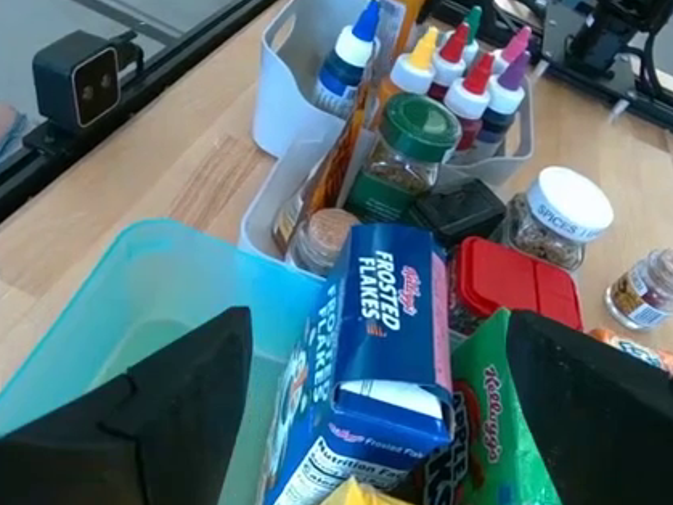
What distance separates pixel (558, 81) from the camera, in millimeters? 628 mm
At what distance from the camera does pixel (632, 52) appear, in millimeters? 629 mm
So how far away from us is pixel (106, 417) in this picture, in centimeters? 6.2 cm
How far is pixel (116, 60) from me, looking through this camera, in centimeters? 33.4 cm
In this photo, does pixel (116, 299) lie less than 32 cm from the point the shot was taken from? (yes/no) yes
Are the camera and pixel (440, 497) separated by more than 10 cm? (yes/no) yes
